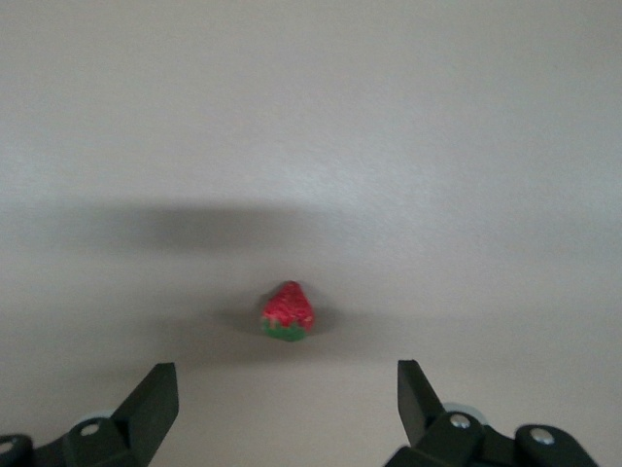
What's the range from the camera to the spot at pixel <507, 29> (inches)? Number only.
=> 10
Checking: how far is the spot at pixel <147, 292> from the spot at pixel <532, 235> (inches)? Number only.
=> 10
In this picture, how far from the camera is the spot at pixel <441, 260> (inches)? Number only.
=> 10
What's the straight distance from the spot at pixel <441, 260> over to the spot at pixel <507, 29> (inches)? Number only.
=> 6
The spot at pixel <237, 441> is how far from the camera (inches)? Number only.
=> 10
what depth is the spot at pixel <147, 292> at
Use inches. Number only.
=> 10
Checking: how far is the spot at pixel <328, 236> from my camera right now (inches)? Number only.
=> 10
